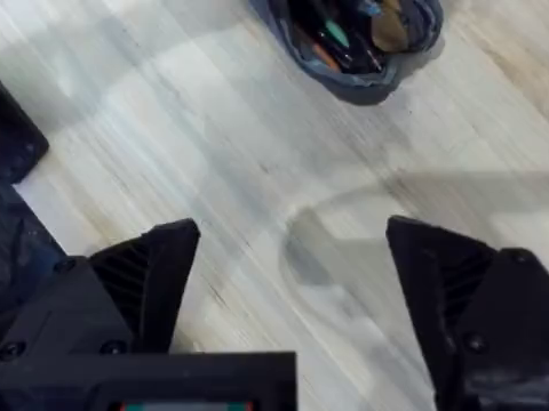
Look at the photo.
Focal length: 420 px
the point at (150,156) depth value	44 cm.
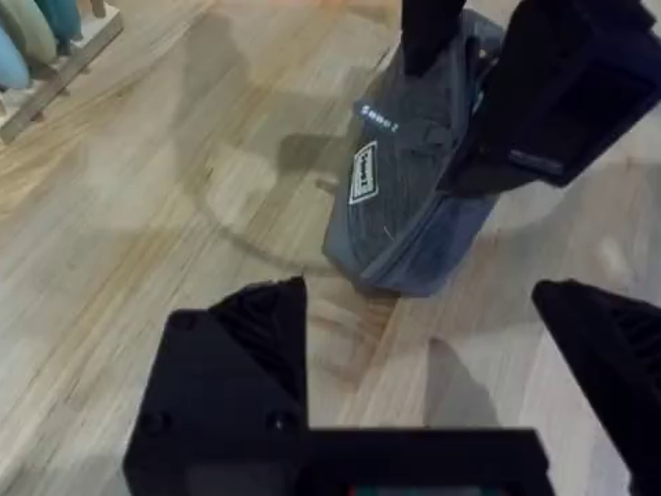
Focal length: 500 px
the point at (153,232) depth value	30 cm.
